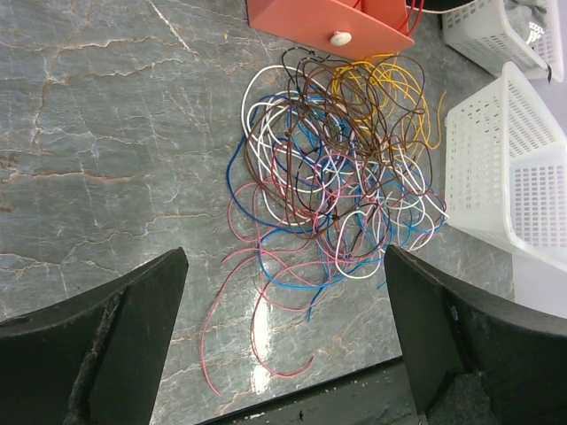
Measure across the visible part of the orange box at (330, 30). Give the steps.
True size ~ 14.0 cm
Opposite edges: (261, 30), (396, 30)
Apparent size = 396 - 261 = 135 px
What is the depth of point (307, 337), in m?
0.338
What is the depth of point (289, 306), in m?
0.327
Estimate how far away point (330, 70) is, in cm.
38.8
